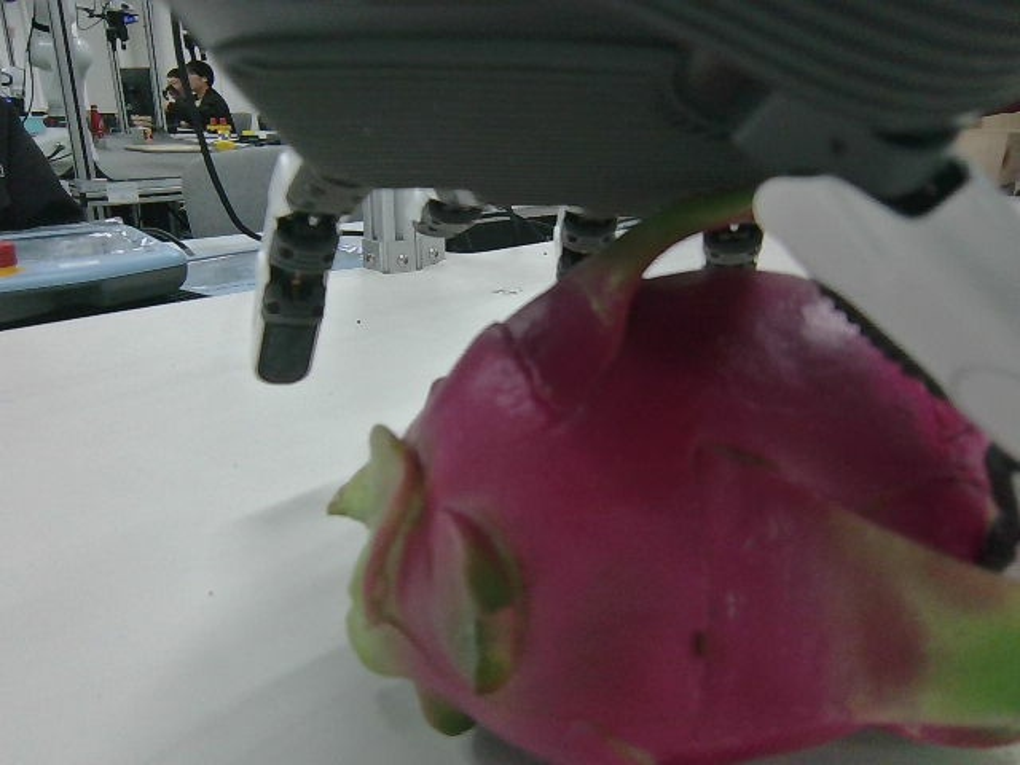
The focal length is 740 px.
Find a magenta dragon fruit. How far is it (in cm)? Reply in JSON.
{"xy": [678, 526], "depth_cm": 10.6}
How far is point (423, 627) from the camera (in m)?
0.116
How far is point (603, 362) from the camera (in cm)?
11.2
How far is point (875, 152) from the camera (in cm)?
7.3
